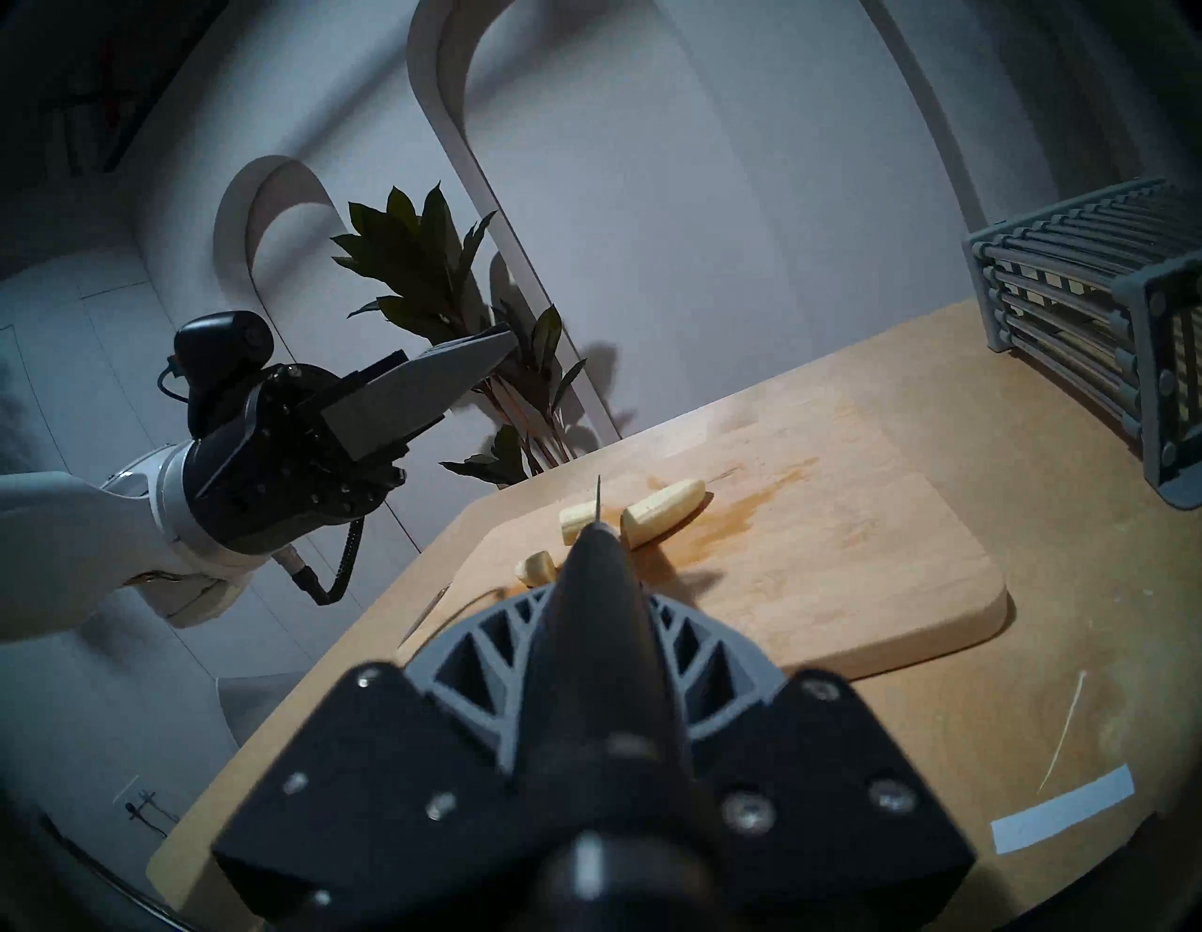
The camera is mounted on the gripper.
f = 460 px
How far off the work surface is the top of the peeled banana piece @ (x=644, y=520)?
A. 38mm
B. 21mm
A
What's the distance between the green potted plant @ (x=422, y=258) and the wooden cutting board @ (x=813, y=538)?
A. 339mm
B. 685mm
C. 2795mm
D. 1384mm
D
